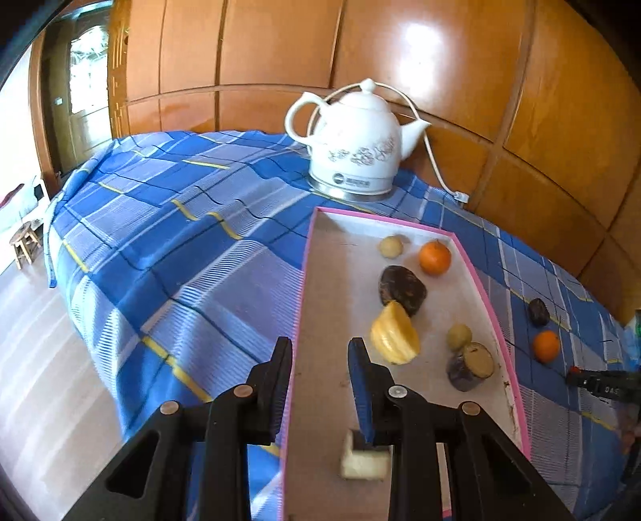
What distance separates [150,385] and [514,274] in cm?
49.2

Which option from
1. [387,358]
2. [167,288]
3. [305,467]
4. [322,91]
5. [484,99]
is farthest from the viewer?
[322,91]

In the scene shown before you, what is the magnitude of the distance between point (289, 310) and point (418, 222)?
25.4 cm

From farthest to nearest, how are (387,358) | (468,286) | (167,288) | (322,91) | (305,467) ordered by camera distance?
(322,91), (468,286), (167,288), (387,358), (305,467)

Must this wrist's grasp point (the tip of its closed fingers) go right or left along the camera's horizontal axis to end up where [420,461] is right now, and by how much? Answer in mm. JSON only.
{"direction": "right", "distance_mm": 26}

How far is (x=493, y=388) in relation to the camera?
0.167m

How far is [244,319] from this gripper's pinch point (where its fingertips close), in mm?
84

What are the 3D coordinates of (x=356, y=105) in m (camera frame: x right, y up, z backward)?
(0.056, 0.257, -0.295)

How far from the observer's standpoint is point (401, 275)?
0.210 meters

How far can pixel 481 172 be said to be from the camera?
40.2 centimetres

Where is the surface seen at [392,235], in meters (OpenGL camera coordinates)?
(0.092, 0.054, -0.296)

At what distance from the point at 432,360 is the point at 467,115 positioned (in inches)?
18.47

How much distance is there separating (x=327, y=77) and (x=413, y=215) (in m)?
0.380

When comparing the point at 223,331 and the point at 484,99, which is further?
the point at 484,99

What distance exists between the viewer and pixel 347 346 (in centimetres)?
19.1

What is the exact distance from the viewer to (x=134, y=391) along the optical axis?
5.43 inches

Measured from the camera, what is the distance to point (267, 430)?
0.206 feet

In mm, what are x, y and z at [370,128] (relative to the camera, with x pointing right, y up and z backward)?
(74, 214, -299)

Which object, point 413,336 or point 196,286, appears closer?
point 413,336

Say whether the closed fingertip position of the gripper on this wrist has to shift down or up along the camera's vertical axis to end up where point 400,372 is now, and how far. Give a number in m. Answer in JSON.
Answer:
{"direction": "down", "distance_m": 0.039}

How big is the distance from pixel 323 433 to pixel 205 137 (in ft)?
2.405

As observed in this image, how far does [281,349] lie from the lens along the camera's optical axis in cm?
10.4

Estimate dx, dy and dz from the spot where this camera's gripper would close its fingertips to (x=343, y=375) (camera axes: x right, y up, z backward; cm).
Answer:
(1.8, -3.7, -4.2)

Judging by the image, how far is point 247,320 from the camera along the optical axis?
7.50 inches

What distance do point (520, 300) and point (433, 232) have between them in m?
0.177

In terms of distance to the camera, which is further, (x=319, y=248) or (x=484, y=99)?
(x=484, y=99)

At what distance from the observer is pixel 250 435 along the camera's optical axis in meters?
0.062
